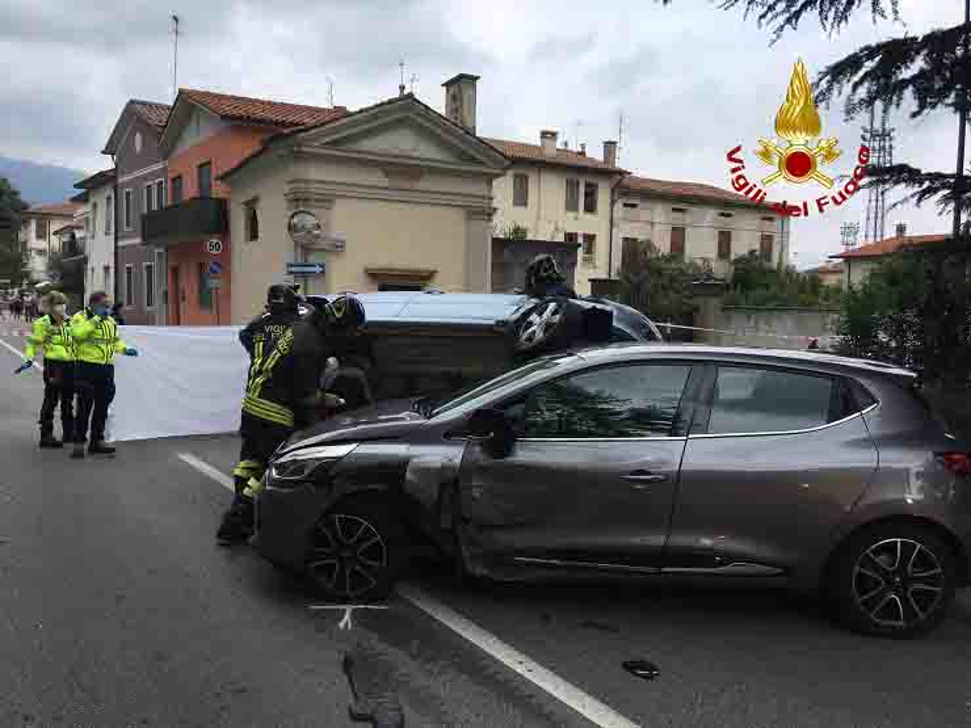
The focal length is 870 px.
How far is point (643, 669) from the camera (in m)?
4.07
